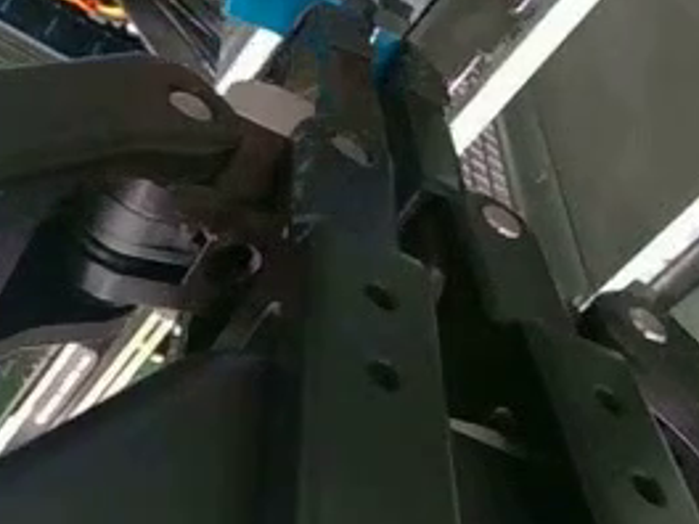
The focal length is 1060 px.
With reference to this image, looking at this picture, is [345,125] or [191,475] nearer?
[191,475]

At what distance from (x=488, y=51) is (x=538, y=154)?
0.114 m

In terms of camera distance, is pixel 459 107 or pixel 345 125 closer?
pixel 345 125

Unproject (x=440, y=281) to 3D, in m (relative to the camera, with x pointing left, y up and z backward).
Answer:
(-0.010, -0.002, -0.121)

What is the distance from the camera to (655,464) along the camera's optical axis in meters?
0.091

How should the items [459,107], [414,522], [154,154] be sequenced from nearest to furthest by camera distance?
[414,522], [154,154], [459,107]

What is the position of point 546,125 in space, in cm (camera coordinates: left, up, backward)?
(-5.6, 3.9, -30.3)

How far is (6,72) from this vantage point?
97 millimetres

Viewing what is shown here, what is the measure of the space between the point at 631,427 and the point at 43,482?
1.99 inches

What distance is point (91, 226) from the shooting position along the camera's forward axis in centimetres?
10.4

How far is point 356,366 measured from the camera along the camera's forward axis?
0.082 m

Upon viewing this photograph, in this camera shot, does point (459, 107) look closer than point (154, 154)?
No

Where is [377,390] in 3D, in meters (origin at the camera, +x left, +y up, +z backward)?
(-0.002, -0.010, -0.081)

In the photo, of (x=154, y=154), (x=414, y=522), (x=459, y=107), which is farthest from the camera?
(x=459, y=107)

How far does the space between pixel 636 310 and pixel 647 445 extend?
33 mm

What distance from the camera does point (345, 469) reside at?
7.2 cm

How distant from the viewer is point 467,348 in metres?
0.113

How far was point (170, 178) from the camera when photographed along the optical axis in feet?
0.348

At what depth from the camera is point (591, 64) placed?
0.295m

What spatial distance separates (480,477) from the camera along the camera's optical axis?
0.091m
